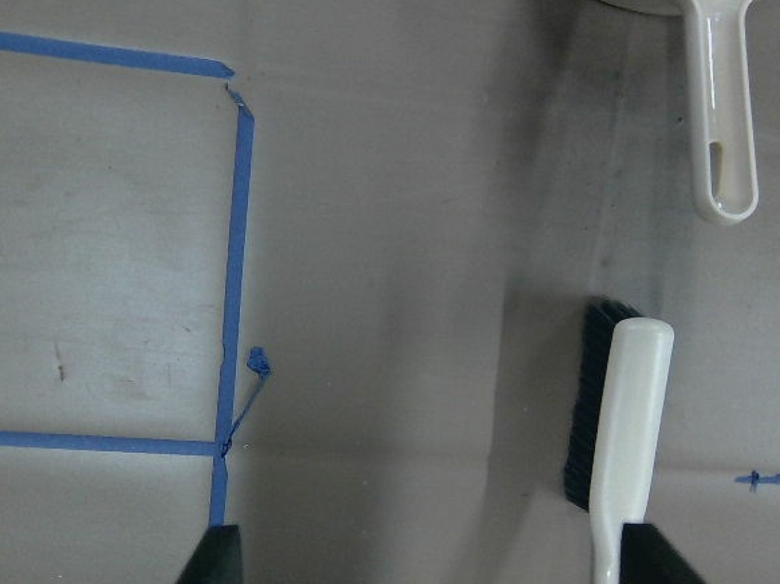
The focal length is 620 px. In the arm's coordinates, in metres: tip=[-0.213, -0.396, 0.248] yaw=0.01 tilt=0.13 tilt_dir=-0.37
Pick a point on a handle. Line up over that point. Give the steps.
Handle: pixel (641, 351)
Going straight down, the gripper lands at: (358, 343)
Gap right in the image: about 0.167 m
Gap up in the image: about 0.000 m
Image right, in the arm's axes = (cos(yaw), sin(yaw)) = (cos(0.01), sin(0.01)) = (1.000, 0.010)
Image up, in the arm's axes = (-sin(yaw), cos(yaw)) = (-0.010, 1.000)
Move = gap right * image right + gap up * image up = 0.167 * (1.000, 0.010) + 0.000 * (-0.010, 1.000) = (0.167, 0.002) m
Target = tip + move = (-0.213, -0.396) + (0.167, 0.002) = (-0.046, -0.394) m
Distance to move = sqrt(0.167^2 + 0.002^2) = 0.167 m
Lined up before moving (within 0.02 m)? 0.167 >= 0.02, so no
